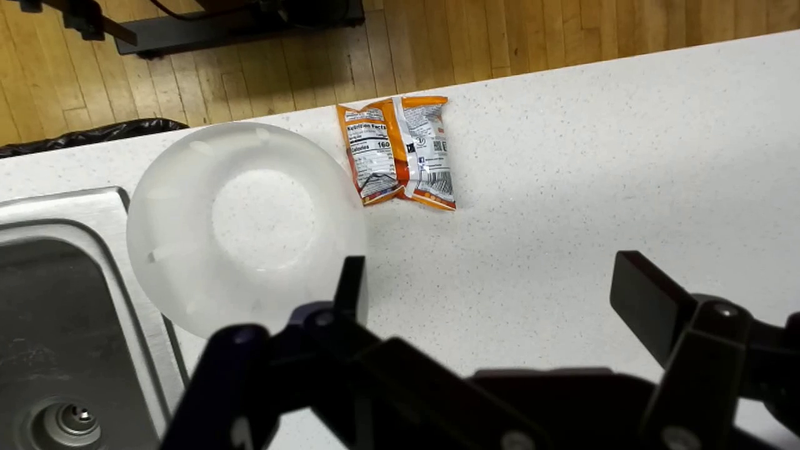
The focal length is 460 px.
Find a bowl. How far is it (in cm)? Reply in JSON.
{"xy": [247, 219], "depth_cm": 47.2}
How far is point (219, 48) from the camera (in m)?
1.195
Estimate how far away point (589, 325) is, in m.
0.577
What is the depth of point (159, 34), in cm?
105.5
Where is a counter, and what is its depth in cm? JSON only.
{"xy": [563, 206], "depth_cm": 53.3}
